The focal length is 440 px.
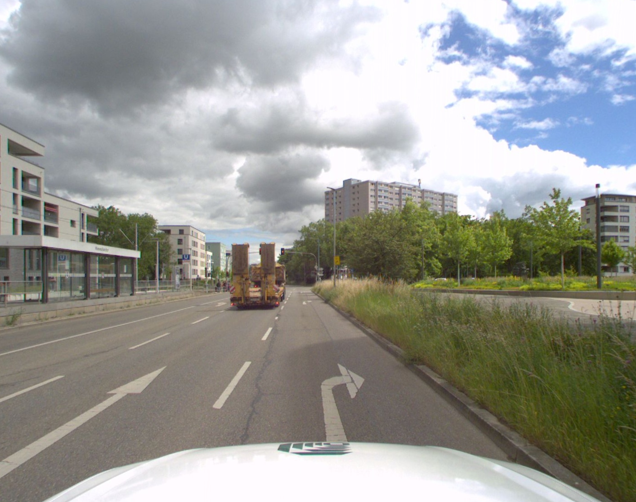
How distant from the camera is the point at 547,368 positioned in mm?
4133

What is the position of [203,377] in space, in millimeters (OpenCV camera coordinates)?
(-1820, 1984, 6777)

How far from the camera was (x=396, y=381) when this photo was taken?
644 cm

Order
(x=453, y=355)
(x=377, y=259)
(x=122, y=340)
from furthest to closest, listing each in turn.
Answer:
(x=377, y=259) > (x=122, y=340) > (x=453, y=355)

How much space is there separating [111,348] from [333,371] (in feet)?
19.1

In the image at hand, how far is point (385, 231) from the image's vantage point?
3322 cm

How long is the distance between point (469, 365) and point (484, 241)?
144ft

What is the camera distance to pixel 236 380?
6565 millimetres

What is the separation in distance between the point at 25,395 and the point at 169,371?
6.88 feet

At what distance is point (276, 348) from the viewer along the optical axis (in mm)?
9673

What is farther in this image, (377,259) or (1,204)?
(1,204)

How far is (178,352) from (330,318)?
8374 mm

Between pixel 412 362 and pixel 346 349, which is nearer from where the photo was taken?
pixel 412 362

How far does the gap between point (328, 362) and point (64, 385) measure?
428cm

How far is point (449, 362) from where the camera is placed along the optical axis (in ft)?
19.2

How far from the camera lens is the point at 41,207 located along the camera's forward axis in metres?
54.6

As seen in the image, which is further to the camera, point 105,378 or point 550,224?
point 550,224

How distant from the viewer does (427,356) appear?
6.79m

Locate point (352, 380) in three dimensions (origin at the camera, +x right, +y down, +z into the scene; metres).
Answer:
(0.52, 1.96, 6.63)

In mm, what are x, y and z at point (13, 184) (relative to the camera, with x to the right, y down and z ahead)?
(-34642, -7373, 49546)

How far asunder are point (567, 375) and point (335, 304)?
19553 mm

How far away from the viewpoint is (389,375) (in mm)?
6818

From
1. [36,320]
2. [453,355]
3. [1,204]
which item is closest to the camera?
[453,355]
